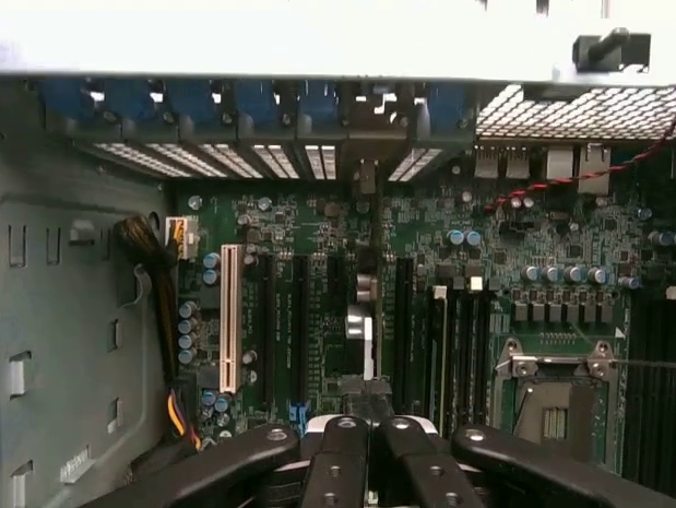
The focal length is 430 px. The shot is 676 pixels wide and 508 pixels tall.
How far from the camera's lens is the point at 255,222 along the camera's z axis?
0.847 ft

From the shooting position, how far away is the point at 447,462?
8.9 centimetres

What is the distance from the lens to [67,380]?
167mm

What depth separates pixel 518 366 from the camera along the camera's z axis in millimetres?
253

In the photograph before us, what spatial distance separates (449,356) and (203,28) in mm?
215

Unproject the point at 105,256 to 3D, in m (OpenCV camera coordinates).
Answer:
(-0.105, 0.001, 0.194)

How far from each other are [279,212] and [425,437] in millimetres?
178

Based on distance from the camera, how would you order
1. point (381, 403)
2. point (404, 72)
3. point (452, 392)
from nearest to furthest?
1. point (404, 72)
2. point (381, 403)
3. point (452, 392)

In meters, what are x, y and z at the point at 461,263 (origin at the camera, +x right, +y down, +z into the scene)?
(0.074, 0.006, 0.258)

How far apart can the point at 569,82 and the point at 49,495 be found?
218 mm

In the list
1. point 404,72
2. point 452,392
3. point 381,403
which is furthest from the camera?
point 452,392

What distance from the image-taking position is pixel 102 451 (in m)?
0.193

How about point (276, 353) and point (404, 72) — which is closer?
point (404, 72)

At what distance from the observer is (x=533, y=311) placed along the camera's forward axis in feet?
0.829

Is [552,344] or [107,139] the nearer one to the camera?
[107,139]

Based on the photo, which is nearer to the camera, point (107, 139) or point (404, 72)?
point (404, 72)

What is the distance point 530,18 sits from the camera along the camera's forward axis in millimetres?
107

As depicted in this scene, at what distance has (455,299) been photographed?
0.251 metres

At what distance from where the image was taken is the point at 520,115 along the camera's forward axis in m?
0.186

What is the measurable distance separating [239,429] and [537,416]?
18.2 centimetres

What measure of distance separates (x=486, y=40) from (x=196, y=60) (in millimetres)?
73

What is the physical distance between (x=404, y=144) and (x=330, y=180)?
0.099 meters

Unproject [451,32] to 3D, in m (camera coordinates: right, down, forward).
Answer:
(0.028, -0.055, 0.107)
